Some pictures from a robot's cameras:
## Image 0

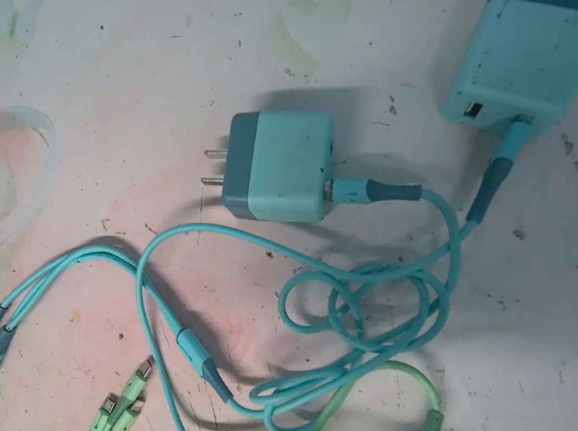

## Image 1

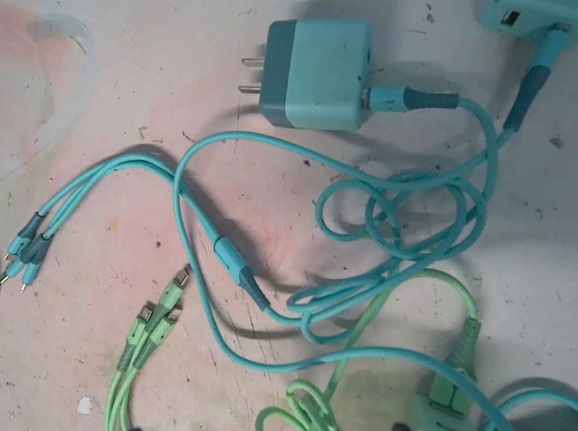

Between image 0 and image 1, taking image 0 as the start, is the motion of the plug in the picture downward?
No

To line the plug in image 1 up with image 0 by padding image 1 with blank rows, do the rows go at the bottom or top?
Top

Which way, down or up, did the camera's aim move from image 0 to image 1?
Down

